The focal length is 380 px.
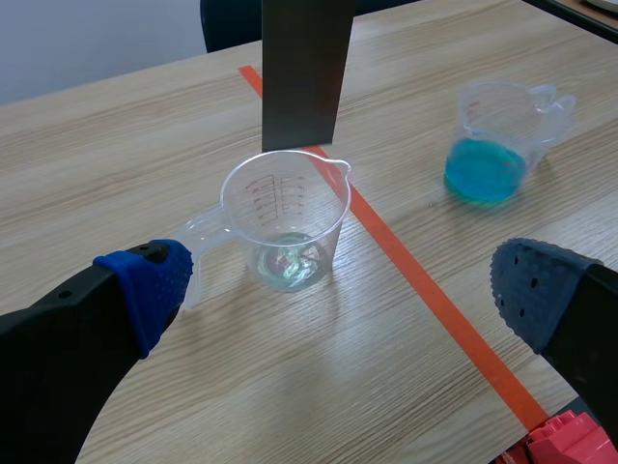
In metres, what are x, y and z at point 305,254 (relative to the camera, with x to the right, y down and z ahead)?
(-0.005, 0.011, 0.277)

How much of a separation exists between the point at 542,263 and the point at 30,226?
1.468ft

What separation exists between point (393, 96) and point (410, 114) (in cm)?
4.3

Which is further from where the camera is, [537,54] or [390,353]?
[537,54]

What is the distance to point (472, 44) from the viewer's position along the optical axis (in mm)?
580

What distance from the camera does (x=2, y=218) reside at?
0.39 metres

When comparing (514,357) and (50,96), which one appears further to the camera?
(50,96)

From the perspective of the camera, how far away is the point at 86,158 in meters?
0.44

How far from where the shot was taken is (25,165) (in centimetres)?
43.4

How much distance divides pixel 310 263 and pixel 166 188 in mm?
208

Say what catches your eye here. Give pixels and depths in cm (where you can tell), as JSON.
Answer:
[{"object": "little pale liquid", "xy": [284, 262], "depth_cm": 28.6}, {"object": "blue beaker", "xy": [497, 136]}, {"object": "pale beaker", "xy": [284, 227]}]

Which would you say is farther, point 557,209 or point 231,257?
point 557,209

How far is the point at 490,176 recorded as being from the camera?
355 millimetres

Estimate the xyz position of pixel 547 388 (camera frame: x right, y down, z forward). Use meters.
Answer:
(0.175, 0.110, 0.279)

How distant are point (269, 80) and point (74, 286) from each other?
0.29m

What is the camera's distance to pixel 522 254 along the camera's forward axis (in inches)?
3.72

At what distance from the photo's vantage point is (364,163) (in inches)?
16.78

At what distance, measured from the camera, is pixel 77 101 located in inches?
19.94
